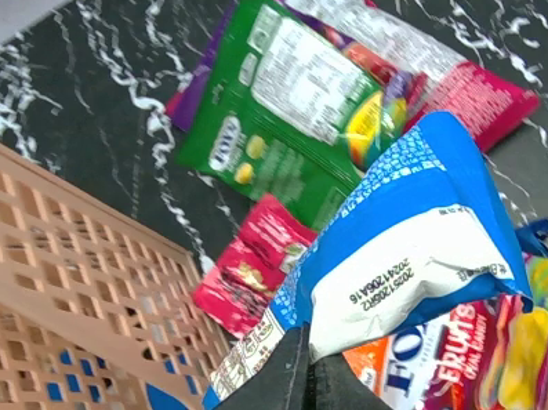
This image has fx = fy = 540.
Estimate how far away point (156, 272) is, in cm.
37.4
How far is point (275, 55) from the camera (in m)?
0.364
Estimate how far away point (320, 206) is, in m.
0.390
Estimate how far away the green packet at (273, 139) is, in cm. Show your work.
Physical span ≈ 12.7 cm
Edges: (247, 195), (323, 38)
Apparent span = √((323 - 247)² + (195 - 38)²) = 174 px
Depth = focal length · physical span / apparent span = 540 · 12.7 / 174 = 39.4 cm
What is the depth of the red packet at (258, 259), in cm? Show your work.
Physical span ≈ 9.9 cm
Edges: (217, 320), (290, 214)
Apparent span = √((290 - 217)² + (320 - 214)²) = 129 px
Depth = focal length · physical span / apparent span = 540 · 9.9 / 129 = 41.4 cm
